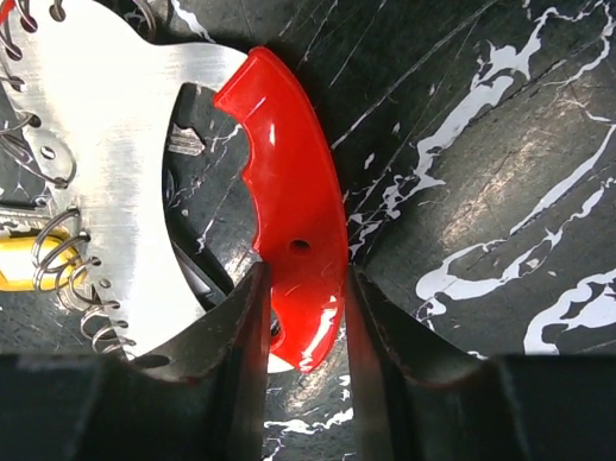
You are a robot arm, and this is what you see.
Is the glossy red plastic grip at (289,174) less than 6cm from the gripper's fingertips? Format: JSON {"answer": true}
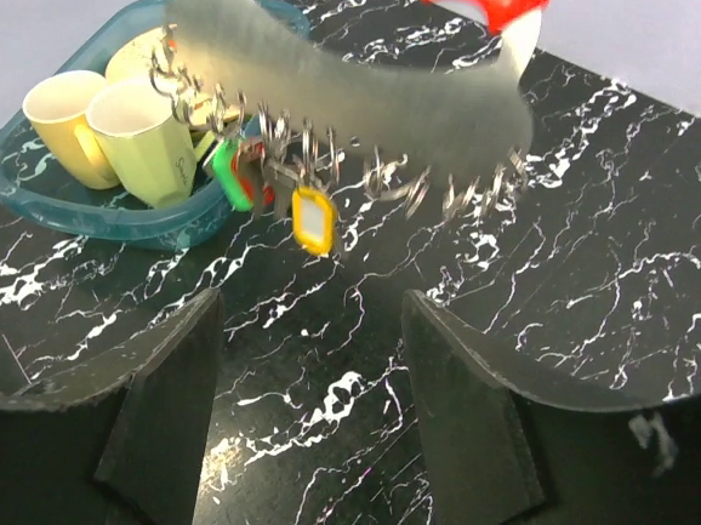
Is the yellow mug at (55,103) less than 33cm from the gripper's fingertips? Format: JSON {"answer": false}
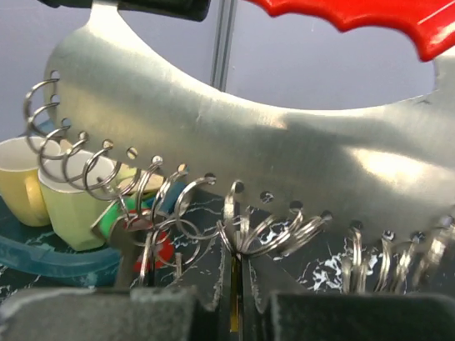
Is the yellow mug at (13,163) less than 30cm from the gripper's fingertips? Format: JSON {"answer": false}
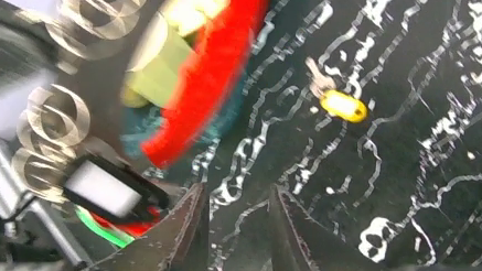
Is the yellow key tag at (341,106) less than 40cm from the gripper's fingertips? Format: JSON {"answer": true}
